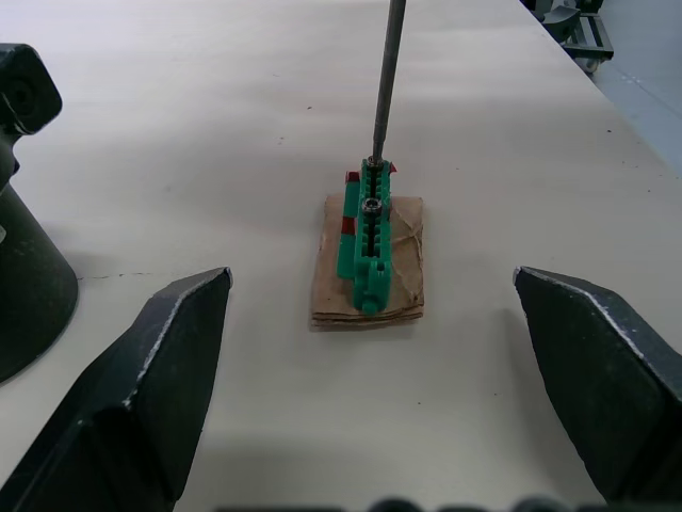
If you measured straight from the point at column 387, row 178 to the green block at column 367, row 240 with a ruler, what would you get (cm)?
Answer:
It comes to 2.0 cm.
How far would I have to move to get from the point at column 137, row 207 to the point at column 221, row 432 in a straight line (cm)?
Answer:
Looks like 8.0 cm.
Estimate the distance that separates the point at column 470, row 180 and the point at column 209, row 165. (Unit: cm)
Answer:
The distance is about 8.8 cm.
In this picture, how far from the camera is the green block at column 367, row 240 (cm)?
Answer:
Around 9.8 cm.
